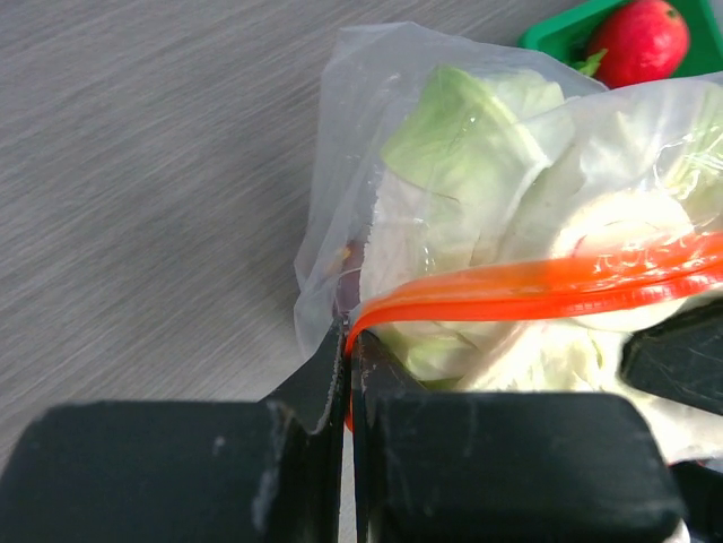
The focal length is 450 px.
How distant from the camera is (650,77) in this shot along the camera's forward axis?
0.389m

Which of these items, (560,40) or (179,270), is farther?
(560,40)

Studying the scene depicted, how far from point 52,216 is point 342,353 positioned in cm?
24.4

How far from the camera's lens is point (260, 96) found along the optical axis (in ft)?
1.045

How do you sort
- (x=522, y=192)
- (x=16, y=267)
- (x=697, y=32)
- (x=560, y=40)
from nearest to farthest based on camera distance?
1. (x=522, y=192)
2. (x=16, y=267)
3. (x=560, y=40)
4. (x=697, y=32)

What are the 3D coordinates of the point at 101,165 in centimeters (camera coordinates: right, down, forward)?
(-16.5, -6.8, 27.8)

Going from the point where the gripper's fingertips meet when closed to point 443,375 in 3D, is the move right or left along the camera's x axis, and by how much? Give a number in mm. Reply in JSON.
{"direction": "right", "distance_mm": 24}

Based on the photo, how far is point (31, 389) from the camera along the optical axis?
10.10 inches

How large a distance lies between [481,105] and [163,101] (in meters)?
0.258

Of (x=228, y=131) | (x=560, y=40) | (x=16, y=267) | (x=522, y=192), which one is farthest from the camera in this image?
(x=560, y=40)

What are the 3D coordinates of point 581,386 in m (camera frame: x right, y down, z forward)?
(0.054, 0.028, 0.108)

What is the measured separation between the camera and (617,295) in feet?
0.305

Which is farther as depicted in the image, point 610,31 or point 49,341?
point 610,31

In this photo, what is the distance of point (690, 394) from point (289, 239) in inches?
10.14

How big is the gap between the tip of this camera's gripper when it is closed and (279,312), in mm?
174

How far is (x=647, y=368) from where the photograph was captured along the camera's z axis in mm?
107

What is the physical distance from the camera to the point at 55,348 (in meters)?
0.262

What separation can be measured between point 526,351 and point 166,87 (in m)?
0.292

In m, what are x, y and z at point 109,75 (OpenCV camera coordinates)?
(-0.163, -0.128, 0.282)

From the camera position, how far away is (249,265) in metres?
0.308

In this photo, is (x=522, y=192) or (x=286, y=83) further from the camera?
(x=286, y=83)

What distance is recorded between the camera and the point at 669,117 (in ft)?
0.334

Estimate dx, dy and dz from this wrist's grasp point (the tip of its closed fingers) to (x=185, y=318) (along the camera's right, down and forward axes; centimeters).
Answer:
(-11.3, 1.1, 14.1)

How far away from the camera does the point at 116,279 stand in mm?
277

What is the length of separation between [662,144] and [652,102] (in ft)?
0.037

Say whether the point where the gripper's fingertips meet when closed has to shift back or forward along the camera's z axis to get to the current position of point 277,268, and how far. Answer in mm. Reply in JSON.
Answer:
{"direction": "forward", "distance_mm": 166}

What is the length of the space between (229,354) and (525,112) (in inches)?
9.85
